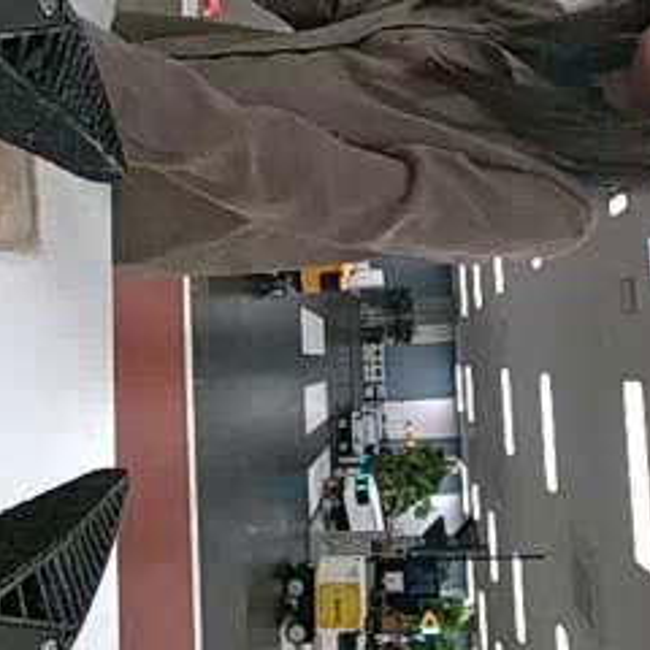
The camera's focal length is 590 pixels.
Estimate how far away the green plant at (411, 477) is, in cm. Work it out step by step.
True size ≈ 89.6 cm
Endpoints: (411, 450), (411, 507)
Apparent size = 507 - 450 = 57 px
Distance = focal length * true size / apparent size = 590 * 89.6 / 57 = 927.4 cm
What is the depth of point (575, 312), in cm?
526.5
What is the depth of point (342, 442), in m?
9.521
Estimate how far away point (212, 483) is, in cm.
350.9
